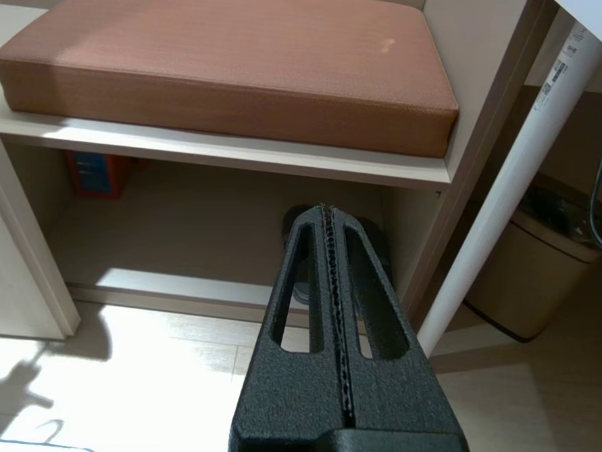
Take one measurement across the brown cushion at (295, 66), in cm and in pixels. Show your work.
Actual span ≈ 67.5 cm
Edges: (16, 35), (448, 83)
Span in pixels = √((448 − 16)² + (83 − 35)²) = 435 px
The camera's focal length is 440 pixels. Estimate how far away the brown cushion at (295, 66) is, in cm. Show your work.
Depth = focal length × actual span / span in pixels = 440 × 67.5 / 435 = 68.3 cm
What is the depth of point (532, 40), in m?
0.50
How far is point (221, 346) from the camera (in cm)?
91.7
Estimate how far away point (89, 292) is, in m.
0.94
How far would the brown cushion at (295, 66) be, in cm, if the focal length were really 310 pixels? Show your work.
Depth = focal length × actual span / span in pixels = 310 × 67.5 / 435 = 48.1 cm
